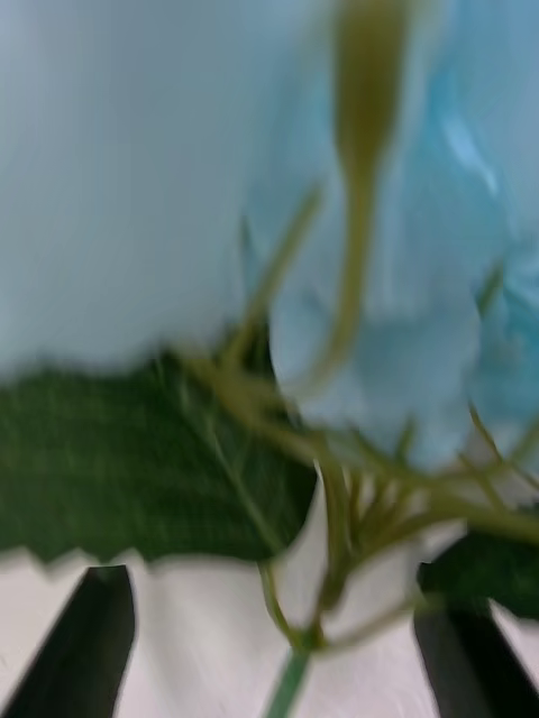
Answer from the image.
What is the direct line distance between the spot at x=181, y=702 and the spot at x=403, y=567? (Unit: inches) Answer in JSON.
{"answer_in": 3.0}
distance from camera to the spot at x=309, y=581? (Unit: inches) Answer in JSON.
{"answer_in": 4.3}
Estimate depth: the spot at x=403, y=567. (Unit: inches) Answer in JSON.
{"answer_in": 4.2}
At what distance from the camera does the spot at x=261, y=696 appear? (Unit: inches) Answer in JSON.
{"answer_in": 4.6}
I want to know how far the spot at x=396, y=564 is from the camera. (Unit: inches) Answer in JSON.
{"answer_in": 4.2}
How far into the scene is the spot at x=211, y=591, counting from the camera? (Unit: inches) Answer in JSON.
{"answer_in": 4.6}
What's the distance from my viewpoint to the spot at x=181, y=702? (Unit: inches) Answer in JSON.
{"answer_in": 4.8}
How far away does the spot at x=197, y=700 sit from the point where this was shot? (Unit: inches) Answer in JSON.
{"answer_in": 4.8}
